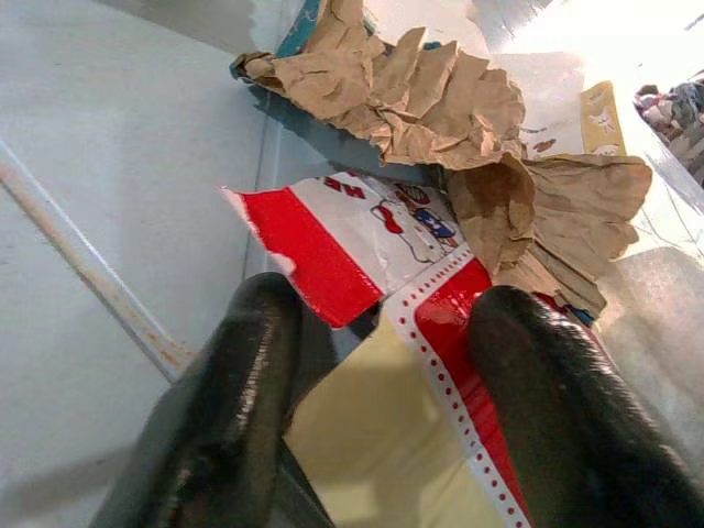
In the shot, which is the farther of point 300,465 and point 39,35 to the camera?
point 39,35

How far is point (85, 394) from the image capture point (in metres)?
0.08

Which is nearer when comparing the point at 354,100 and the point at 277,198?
the point at 277,198

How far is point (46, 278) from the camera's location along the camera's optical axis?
0.285ft

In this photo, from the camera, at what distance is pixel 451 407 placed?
0.10 metres

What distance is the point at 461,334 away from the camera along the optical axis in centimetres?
10.2

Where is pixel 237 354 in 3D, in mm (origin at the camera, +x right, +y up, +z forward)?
(-17, -14, 66)

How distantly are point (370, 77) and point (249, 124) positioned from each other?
4.8cm

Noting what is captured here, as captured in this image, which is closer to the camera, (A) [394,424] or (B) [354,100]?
(A) [394,424]

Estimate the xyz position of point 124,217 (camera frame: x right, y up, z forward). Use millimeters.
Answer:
(-51, 10, 100)

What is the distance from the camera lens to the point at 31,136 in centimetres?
9.8

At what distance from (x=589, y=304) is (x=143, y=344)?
143 millimetres

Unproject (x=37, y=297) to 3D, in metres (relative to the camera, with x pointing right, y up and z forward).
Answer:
(-0.060, -0.007, 0.084)

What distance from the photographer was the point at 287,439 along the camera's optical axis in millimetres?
83

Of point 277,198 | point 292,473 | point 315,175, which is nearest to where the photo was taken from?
point 292,473

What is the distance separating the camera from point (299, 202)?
11.9 cm

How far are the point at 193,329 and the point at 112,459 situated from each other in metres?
0.03

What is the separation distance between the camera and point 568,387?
0.07m

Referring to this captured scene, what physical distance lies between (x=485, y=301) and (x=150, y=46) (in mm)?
118

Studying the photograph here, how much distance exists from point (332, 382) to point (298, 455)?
0.01 meters

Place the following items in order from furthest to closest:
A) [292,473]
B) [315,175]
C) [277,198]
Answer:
[315,175] > [277,198] > [292,473]

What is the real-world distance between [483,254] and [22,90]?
130mm

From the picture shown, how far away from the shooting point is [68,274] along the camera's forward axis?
0.09 m
